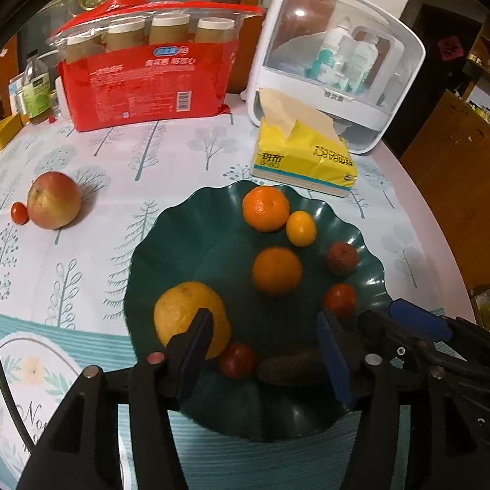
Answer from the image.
> Which border of the image, left or right, is nearer to the shrivelled dark red fruit seen at (341, 257)?
right
> Which side edge of the image is the small red fruit seen at (239, 359) not nearer to than the shrivelled dark red fruit seen at (341, 257), right or left?
right
> Flicking between left and right images of a stereo camera here, which would appear to jump less: the small red fruit seen at (239, 359) or the yellow tissue pack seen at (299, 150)?
the yellow tissue pack
